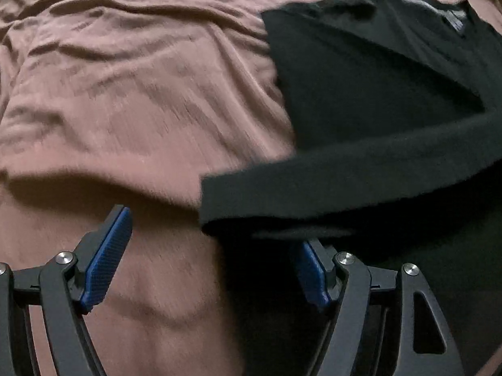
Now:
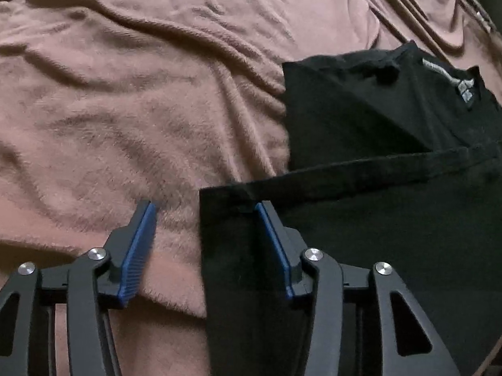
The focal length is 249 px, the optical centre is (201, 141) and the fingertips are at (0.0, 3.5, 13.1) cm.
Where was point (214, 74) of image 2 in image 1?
[207, 31]
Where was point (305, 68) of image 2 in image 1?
[279, 11]
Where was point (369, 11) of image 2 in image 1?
out of view
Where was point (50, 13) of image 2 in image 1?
[73, 16]
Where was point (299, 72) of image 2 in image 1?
[275, 15]
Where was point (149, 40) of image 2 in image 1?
[155, 18]
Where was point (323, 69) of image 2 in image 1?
[296, 11]
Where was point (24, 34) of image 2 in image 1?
[54, 36]
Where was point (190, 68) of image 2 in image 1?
[189, 30]
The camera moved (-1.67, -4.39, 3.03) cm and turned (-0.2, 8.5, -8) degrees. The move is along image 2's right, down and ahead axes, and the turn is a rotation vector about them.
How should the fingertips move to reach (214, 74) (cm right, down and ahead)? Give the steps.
Match in image 1: (207, 31)
Lens distortion: too large to triangulate
Estimated depth ≈ 14.3 cm
Right of the camera ≈ 0.7 cm
Down from the camera ≈ -4.0 cm
Offset = (right, down, depth) − fingertips = (0.7, -4.0, 14.3) − (0.0, 3.5, 13.1) = (0.7, -7.5, 1.2) cm
Between the fingers? no
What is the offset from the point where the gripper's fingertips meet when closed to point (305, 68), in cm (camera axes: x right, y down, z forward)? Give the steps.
Match in image 1: (279, 11)
Lens distortion: too large to triangulate
Estimated depth ≈ 13.9 cm
Right of the camera ≈ 6.4 cm
Down from the camera ≈ -4.5 cm
Offset = (right, down, depth) − fingertips = (6.4, -4.5, 13.9) − (0.0, 3.5, 13.1) = (6.4, -8.0, 0.8) cm
Between the fingers? no
